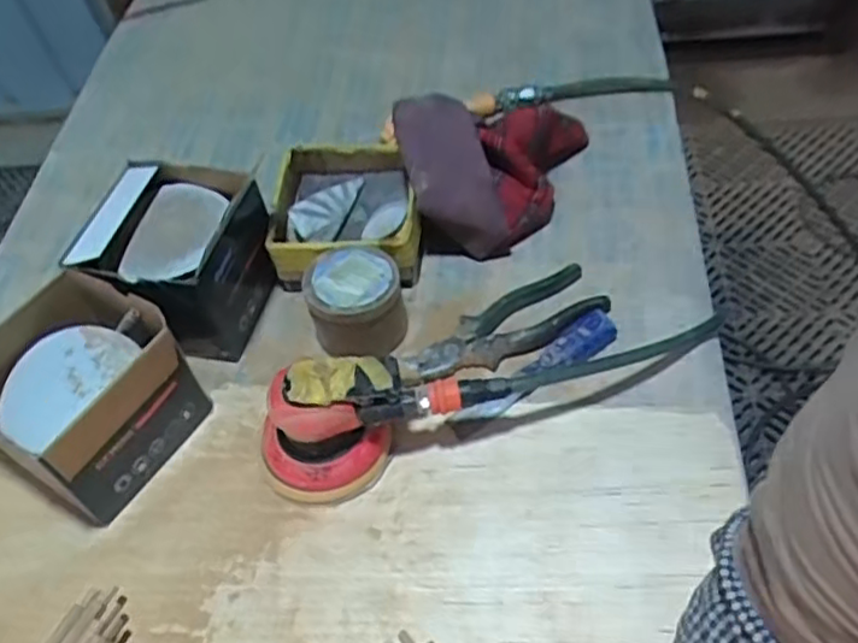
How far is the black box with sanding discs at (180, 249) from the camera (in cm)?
69.2
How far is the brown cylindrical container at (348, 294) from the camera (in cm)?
67.1
